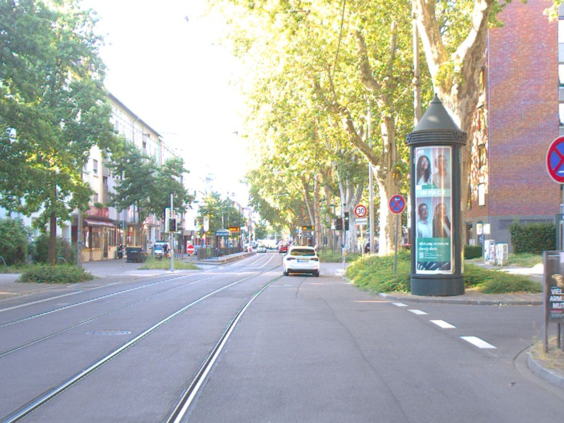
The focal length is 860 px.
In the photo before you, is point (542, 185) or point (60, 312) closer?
point (60, 312)

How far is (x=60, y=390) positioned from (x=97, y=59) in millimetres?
35562

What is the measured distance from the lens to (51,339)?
14.5 metres

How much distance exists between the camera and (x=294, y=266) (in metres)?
42.1

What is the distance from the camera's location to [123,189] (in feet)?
248

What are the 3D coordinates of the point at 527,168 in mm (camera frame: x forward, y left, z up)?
(69076, -19819, 3297)

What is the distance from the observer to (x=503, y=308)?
19608 millimetres

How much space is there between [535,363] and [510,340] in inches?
117

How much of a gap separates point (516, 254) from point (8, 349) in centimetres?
4966

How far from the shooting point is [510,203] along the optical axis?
226ft

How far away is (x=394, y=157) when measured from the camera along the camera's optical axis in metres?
42.2

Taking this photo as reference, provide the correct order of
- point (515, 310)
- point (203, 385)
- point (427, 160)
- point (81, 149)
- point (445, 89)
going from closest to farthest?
point (203, 385), point (515, 310), point (427, 160), point (445, 89), point (81, 149)

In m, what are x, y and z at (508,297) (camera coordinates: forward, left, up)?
(22.13, -5.87, -2.12)

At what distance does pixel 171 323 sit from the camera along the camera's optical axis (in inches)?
662

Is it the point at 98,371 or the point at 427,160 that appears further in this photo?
the point at 427,160

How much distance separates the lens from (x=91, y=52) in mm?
41407

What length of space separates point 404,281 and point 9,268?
96.8 ft

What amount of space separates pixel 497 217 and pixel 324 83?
95.9 feet

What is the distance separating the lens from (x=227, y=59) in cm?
4578

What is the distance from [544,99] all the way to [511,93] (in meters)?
2.73

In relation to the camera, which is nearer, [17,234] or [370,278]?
[370,278]

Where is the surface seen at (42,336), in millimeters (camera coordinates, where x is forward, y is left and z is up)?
(14827, 4059, -2022)

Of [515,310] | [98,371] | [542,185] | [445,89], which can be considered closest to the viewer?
[98,371]
